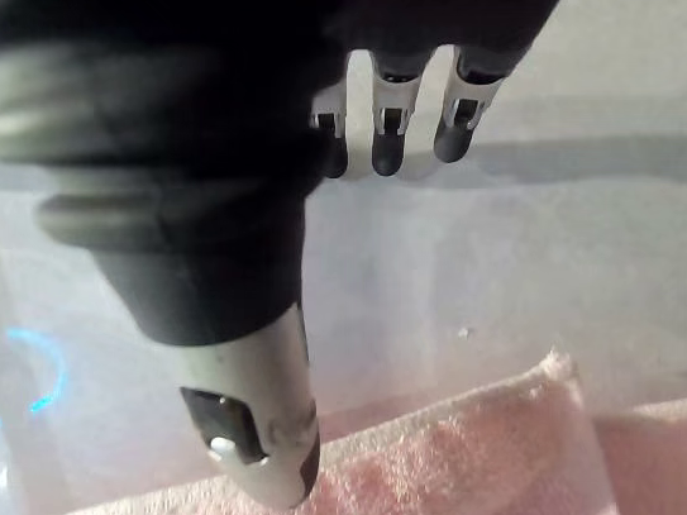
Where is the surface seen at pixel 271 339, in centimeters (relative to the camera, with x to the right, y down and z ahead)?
(-1.2, 1.3, 6.1)

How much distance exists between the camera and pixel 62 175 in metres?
0.045

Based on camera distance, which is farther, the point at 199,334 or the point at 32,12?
the point at 199,334

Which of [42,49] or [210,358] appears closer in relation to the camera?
[42,49]

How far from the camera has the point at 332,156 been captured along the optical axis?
0.528 feet

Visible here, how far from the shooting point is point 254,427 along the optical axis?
0.067 m

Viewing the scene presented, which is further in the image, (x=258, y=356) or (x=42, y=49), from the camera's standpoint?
(x=258, y=356)

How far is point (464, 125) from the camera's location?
0.149 metres

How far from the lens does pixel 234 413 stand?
6.4 cm

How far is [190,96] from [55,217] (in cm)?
2.4

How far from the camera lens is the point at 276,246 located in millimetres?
55

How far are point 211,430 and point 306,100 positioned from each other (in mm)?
57

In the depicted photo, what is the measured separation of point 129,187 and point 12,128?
0.046 ft

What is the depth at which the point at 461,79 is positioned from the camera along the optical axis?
0.402 feet

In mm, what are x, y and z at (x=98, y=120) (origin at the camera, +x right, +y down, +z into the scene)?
(-27, -15, 41)

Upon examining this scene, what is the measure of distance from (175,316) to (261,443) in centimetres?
3.2

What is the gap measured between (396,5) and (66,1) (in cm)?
4.9

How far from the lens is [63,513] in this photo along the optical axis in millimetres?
169

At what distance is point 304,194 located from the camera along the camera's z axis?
2.26 inches

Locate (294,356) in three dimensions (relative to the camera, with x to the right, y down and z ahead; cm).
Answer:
(-0.9, 1.7, 6.6)
